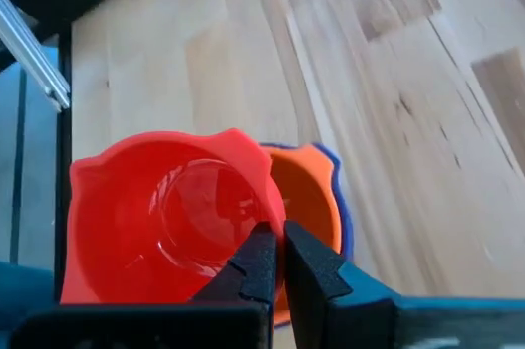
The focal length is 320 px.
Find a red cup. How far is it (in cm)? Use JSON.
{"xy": [174, 194], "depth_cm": 13.3}
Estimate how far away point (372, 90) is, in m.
0.195
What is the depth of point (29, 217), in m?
1.658
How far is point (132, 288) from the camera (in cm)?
11.9
